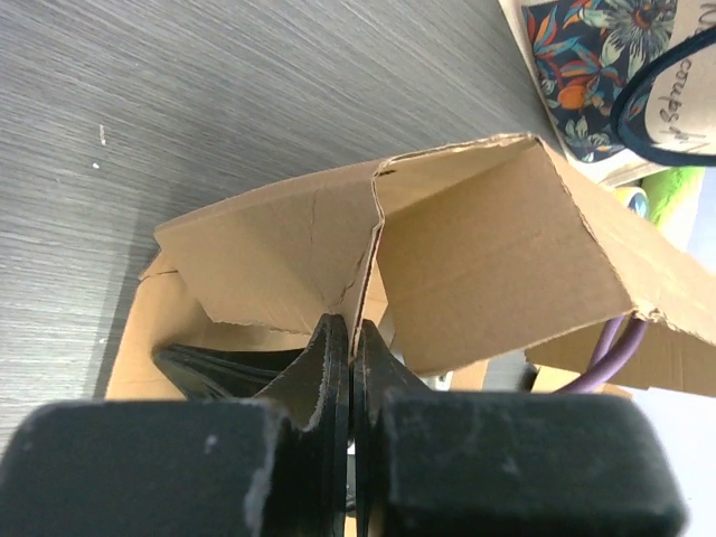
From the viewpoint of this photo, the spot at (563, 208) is 14.3 centimetres away.
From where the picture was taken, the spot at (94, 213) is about 24.6 centimetres away.
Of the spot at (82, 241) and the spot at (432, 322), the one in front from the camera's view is the spot at (432, 322).
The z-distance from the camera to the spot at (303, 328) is 18.2 centimetres.
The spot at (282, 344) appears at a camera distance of 32.8 centimetres.
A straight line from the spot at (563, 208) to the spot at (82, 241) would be 24.5 centimetres long.
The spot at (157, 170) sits 26.4 centimetres from the camera.
